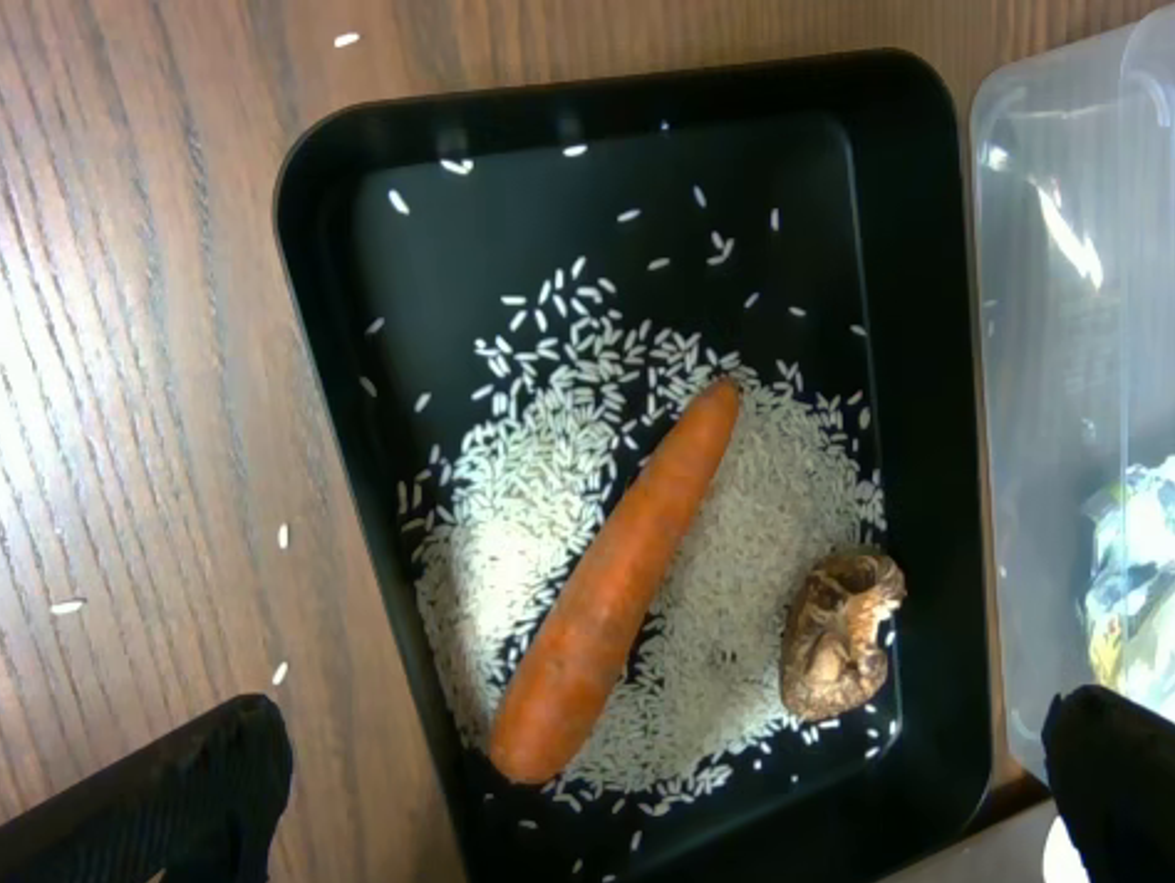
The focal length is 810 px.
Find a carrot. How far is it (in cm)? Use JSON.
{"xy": [573, 665], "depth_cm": 23.1}
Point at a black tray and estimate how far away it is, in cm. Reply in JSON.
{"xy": [816, 137], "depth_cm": 25.8}
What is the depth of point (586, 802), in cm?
27.2
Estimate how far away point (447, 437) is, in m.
0.229
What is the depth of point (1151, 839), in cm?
7.7
